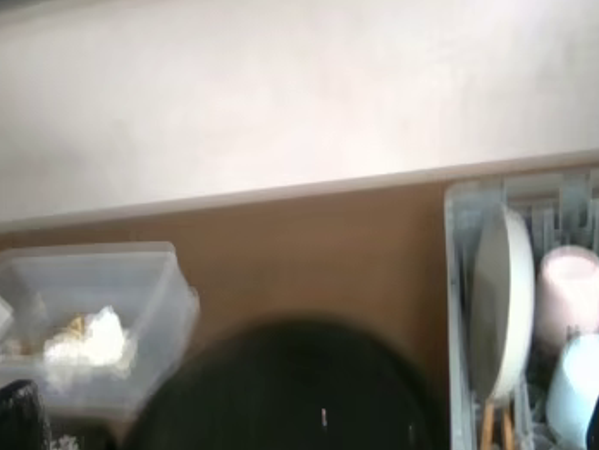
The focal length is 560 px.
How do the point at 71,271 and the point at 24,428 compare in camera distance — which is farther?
the point at 71,271

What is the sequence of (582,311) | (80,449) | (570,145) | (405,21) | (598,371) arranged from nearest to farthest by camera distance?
(598,371) < (582,311) < (80,449) < (405,21) < (570,145)

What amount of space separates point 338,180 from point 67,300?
18.45 inches

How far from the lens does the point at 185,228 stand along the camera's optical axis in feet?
3.12

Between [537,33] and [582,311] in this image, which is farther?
[537,33]

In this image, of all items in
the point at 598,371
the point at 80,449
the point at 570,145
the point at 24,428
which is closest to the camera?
the point at 24,428

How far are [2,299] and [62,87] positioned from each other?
33.9 cm

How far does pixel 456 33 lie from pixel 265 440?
555 millimetres

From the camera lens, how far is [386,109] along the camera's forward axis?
2.687ft

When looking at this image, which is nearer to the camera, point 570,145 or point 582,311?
point 582,311

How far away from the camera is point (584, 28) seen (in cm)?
69.4

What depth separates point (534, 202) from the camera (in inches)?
26.42

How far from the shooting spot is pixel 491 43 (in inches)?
28.64

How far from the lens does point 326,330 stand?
0.69 metres

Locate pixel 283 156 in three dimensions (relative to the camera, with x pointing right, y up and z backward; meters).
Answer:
(-0.026, 0.112, -0.907)

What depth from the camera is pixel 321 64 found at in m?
0.79

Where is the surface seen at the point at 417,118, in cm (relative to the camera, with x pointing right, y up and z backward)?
(17.5, 15.8, -82.0)

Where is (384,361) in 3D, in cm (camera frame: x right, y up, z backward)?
(9.8, -15.5, -64.3)

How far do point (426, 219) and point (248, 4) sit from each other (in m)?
0.39

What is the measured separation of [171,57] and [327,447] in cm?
57.3

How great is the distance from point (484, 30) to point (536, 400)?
459 millimetres

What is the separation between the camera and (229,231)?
91.0 centimetres

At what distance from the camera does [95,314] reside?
2.746 feet
